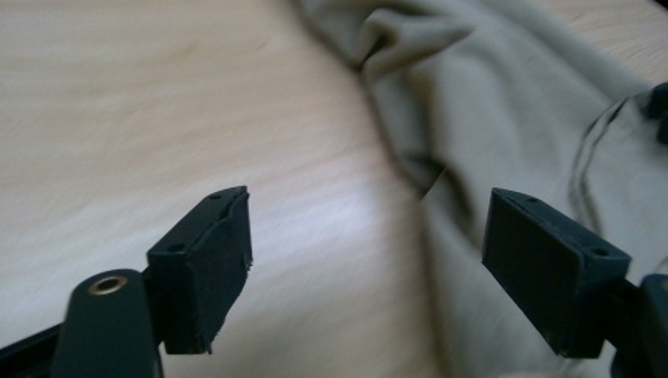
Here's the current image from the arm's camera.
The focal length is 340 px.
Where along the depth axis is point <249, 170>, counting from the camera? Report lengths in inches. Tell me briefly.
6.4 inches or so.
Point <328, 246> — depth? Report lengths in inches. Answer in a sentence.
It's about 5.9 inches away.
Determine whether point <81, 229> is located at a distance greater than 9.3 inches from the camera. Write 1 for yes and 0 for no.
0
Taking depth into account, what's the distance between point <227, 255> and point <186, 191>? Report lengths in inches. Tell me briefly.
roughly 3.0 inches
